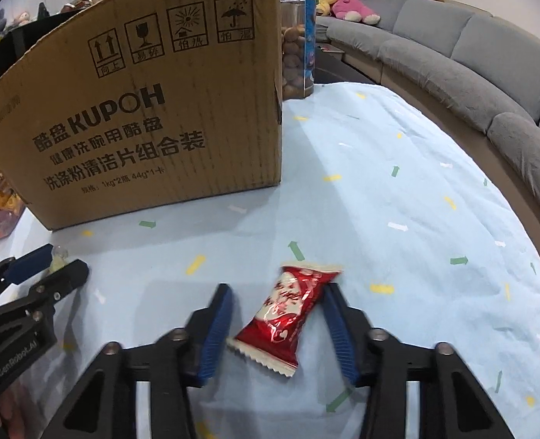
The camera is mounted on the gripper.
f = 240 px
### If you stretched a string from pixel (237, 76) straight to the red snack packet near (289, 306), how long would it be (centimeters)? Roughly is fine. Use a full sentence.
The Euclidean distance from pixel (237, 76) to the red snack packet near (289, 306) measures 11 centimeters.

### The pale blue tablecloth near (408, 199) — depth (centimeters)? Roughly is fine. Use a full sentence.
The z-distance from the camera to the pale blue tablecloth near (408, 199) is 16 centimeters.

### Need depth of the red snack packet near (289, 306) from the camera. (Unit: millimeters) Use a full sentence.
In camera coordinates, the red snack packet near (289, 306) has a depth of 102 millimeters.

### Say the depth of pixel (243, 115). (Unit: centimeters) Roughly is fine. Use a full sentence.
The z-distance from the camera to pixel (243, 115) is 12 centimeters.

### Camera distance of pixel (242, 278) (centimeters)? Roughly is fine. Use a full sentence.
The depth of pixel (242, 278) is 13 centimeters.

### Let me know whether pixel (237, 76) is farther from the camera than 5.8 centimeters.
Yes

